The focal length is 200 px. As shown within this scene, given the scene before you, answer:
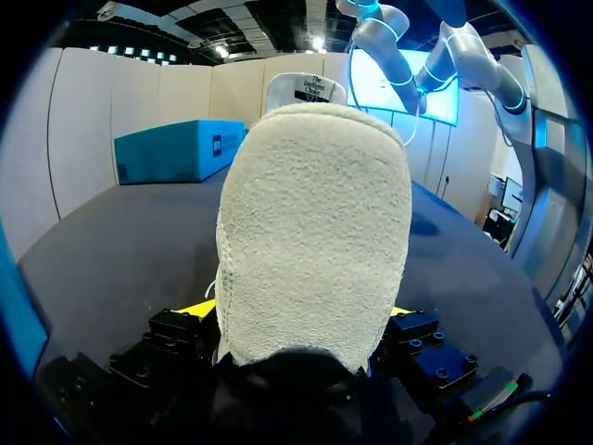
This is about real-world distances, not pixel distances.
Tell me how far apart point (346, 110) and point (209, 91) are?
296.1 cm

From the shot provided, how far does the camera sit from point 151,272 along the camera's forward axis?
14.7 centimetres

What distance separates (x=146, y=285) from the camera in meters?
0.132

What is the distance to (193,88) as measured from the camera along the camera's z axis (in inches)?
72.81

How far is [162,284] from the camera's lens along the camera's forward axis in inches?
5.42

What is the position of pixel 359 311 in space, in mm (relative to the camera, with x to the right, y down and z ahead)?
(21, 26, 55)

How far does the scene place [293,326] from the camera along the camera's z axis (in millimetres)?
56

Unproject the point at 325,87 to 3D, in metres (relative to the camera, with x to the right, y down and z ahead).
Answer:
(0.025, -0.113, 0.128)

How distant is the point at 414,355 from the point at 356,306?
0.102 feet

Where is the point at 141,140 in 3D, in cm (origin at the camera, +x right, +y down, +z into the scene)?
(-37.1, -21.0, 33.2)

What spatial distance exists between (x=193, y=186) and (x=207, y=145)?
108 millimetres

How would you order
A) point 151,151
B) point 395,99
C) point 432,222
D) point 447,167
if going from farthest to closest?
point 447,167 → point 395,99 → point 151,151 → point 432,222

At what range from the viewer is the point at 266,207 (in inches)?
2.08

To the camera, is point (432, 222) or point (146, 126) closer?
point (432, 222)

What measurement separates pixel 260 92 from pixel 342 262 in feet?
8.350

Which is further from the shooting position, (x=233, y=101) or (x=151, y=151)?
(x=233, y=101)

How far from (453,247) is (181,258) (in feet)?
1.179

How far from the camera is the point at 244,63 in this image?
5.918 ft

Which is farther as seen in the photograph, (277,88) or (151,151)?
(151,151)

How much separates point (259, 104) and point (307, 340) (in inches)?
99.23

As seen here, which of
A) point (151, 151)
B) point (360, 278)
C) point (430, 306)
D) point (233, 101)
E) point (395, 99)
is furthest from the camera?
point (233, 101)

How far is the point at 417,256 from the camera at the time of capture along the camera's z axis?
0.202 metres

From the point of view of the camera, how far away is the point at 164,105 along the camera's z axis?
1.670 metres
